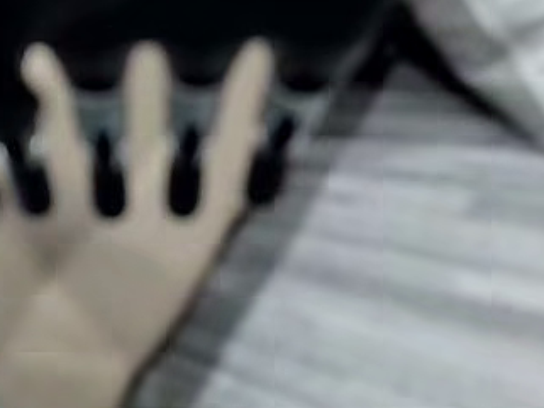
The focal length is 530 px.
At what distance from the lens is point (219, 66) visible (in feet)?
0.32

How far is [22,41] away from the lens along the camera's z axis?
0.200 ft

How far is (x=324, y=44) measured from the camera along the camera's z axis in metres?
0.09

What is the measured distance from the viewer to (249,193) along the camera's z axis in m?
0.15

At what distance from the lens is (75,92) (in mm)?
114

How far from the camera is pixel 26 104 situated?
0.07 m

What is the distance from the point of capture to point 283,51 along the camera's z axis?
91 millimetres
